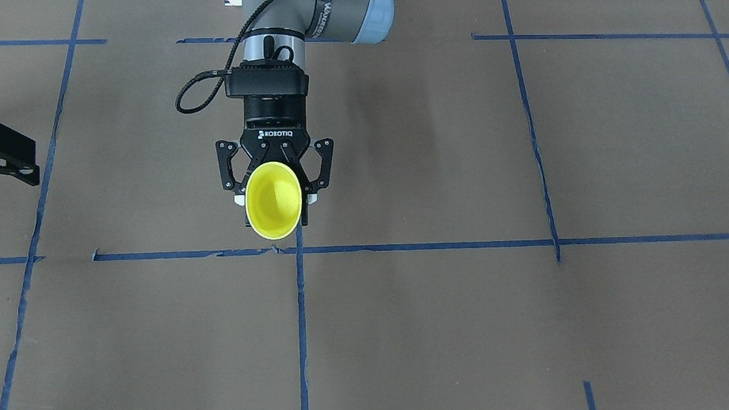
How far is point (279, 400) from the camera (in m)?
0.749
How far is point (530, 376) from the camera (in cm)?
77.5
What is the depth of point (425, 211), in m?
0.874
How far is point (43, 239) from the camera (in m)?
0.820
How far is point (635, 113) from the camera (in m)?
0.965
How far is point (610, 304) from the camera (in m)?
0.817
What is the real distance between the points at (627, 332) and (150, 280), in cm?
70.8
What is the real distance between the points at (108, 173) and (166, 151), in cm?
9.5
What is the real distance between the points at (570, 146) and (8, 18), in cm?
101.8
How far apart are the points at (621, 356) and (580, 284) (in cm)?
11.3
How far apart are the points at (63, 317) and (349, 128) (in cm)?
52.2
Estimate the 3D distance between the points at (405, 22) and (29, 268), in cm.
75.1
